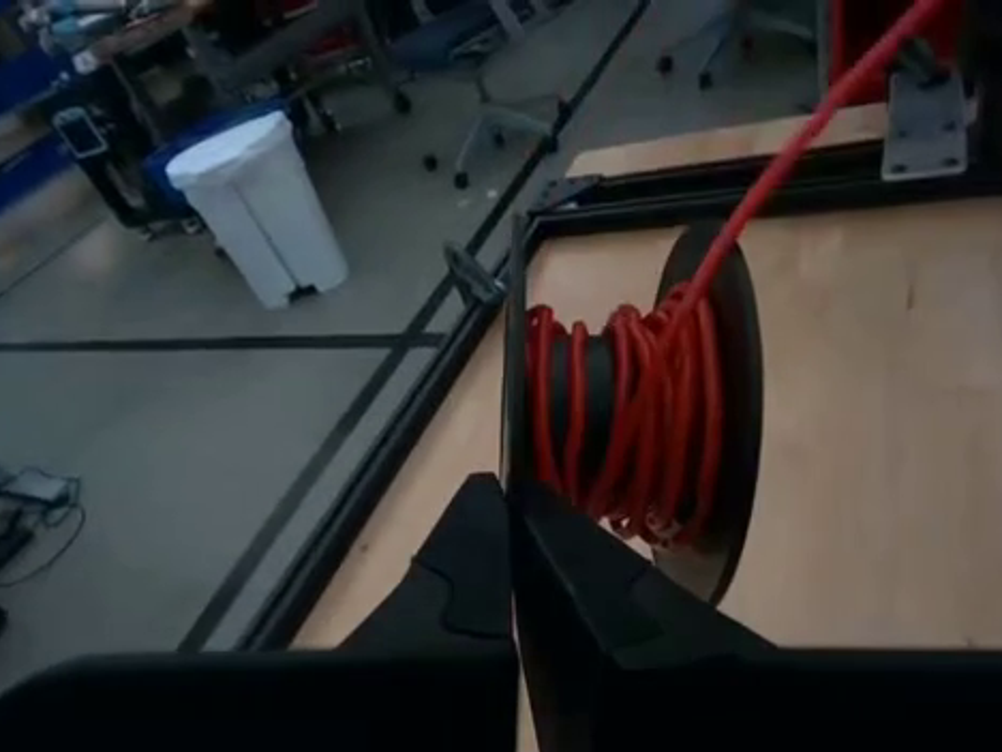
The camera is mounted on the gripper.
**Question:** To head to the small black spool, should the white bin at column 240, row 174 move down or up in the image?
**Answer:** Down.

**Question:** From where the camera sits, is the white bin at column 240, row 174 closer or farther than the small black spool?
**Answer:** Farther.

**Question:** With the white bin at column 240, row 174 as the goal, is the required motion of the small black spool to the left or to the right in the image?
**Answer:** Left.

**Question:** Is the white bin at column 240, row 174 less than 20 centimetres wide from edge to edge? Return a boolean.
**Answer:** False

